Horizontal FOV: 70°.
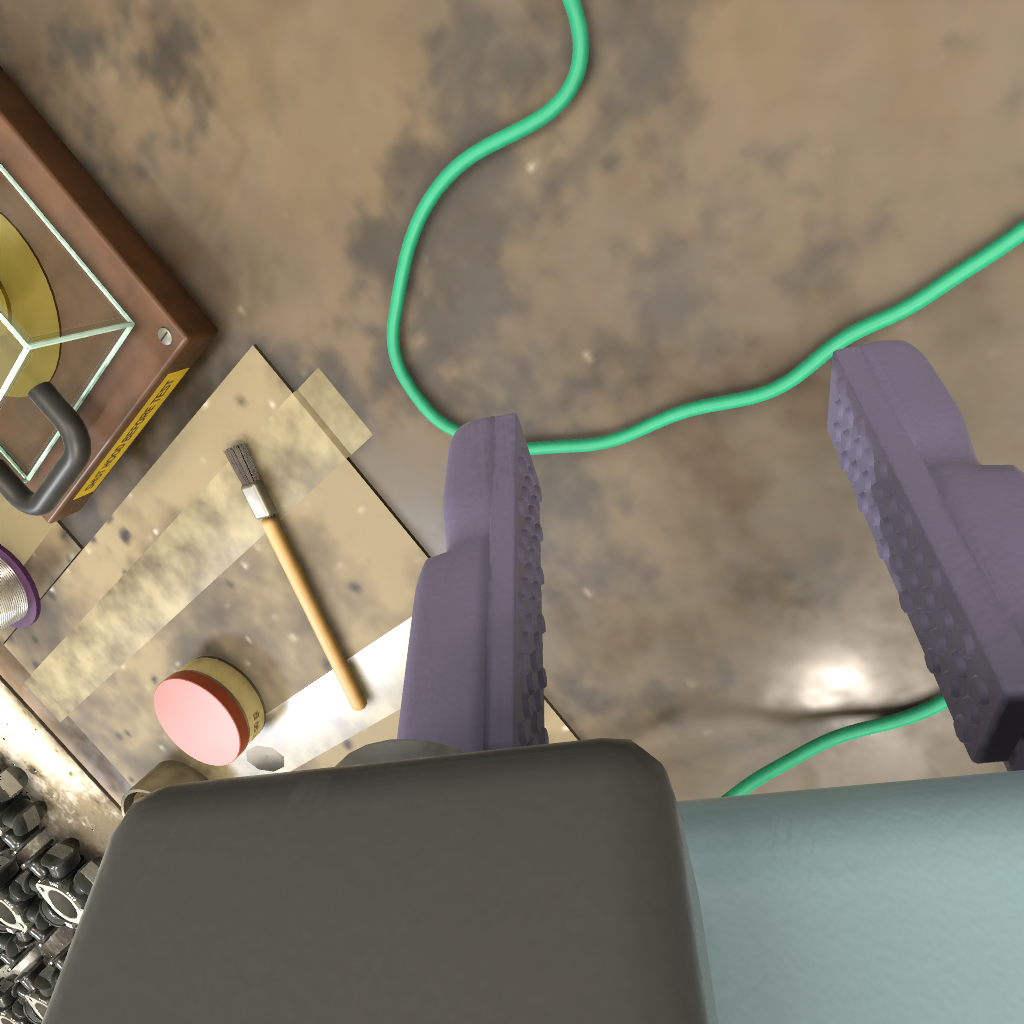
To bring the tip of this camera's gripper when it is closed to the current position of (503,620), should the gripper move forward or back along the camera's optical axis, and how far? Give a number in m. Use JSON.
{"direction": "back", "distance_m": 0.032}

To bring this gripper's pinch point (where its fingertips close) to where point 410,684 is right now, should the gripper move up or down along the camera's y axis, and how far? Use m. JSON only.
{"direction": "down", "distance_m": 0.030}

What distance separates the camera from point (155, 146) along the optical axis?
29.4 centimetres

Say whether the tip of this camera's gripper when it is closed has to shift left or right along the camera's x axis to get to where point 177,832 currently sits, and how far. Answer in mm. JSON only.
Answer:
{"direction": "left", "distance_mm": 21}

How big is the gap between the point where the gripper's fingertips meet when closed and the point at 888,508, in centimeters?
5.3

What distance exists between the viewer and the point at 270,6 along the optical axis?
0.255 metres

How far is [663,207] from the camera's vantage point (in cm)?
23.5

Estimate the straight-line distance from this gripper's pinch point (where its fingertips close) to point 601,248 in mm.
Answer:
153

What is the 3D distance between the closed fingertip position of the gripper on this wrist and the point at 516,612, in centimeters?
3.8

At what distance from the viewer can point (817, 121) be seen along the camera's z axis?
21.1cm

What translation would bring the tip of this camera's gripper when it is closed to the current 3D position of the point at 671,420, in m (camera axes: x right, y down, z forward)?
(0.053, -0.022, 0.139)

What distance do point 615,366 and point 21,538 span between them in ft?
1.220

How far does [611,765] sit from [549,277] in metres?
0.241

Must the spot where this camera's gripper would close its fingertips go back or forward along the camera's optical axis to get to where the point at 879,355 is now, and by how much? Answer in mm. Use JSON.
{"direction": "back", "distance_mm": 18}

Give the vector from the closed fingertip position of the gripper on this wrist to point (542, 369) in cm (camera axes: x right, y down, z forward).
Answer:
(0.8, -4.2, 15.4)

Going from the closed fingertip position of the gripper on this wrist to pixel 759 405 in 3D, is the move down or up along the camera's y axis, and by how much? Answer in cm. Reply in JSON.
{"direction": "up", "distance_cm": 2.6}

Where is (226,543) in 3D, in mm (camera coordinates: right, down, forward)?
(-143, 16, 368)

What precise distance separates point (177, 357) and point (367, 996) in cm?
32.2

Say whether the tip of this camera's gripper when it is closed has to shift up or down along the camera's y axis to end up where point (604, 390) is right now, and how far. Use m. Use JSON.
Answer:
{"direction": "up", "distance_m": 0.034}

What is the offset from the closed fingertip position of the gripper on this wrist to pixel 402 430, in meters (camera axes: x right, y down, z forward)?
(-0.049, -0.024, 0.187)
